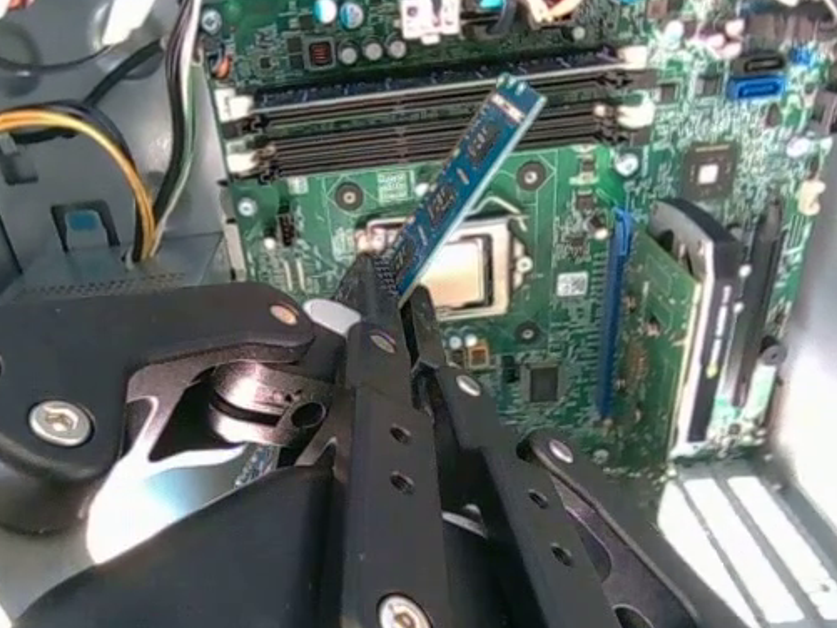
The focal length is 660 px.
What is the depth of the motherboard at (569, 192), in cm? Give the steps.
True span ≈ 26.3 cm
Opposite edges: (212, 93), (802, 257)
Span in the image = √((802 - 212)² + (257 - 93)²) = 612 px
Depth = focal length · true span / span in the image = 660 · 26.3 / 612 = 28.4 cm
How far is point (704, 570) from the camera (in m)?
0.292
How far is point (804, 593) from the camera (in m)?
0.276
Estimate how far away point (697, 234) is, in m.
0.223
